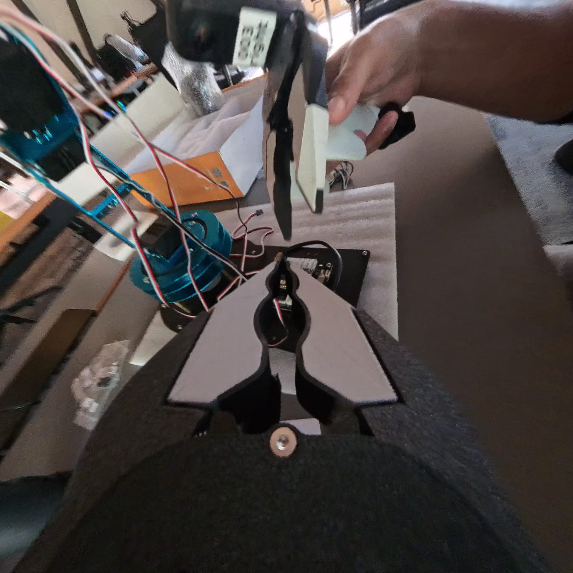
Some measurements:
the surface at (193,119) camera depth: 62.7 cm
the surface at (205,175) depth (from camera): 39.3 cm
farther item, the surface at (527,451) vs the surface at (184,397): the surface at (527,451)
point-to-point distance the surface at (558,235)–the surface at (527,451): 122.1 cm
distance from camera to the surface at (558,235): 92.5 cm
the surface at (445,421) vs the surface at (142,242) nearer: the surface at (445,421)
